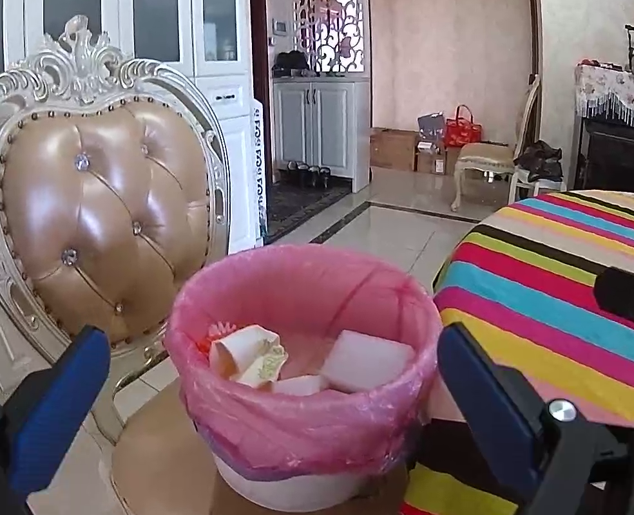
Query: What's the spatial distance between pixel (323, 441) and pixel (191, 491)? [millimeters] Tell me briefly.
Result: I get 336 millimetres.
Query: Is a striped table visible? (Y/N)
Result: Y
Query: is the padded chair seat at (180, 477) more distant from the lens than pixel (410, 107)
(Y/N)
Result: N
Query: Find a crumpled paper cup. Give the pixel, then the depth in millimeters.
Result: (247, 351), 331 millimetres
